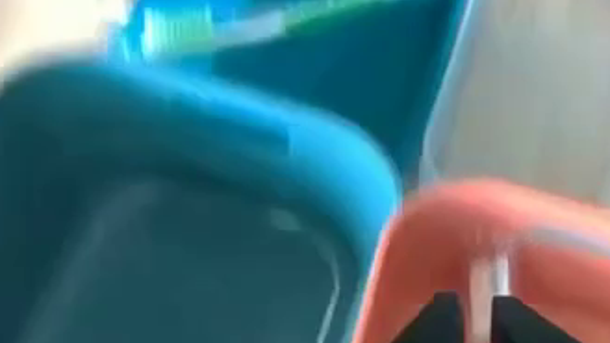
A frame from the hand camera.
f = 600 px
Taking depth into account, point (607, 195) and point (305, 175) are 0.160m apart.
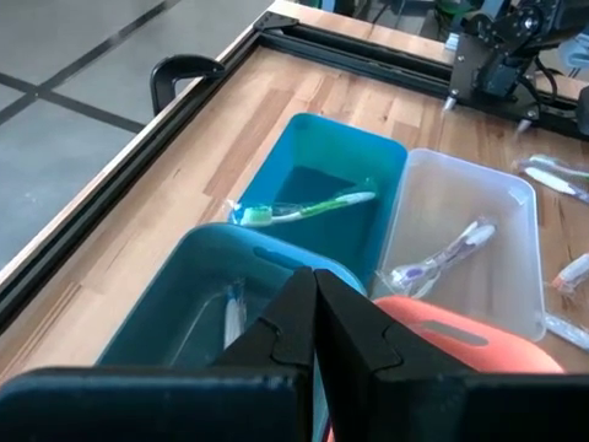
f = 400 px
Taking depth into account, point (371, 76) and point (405, 216) are 0.279m apart.
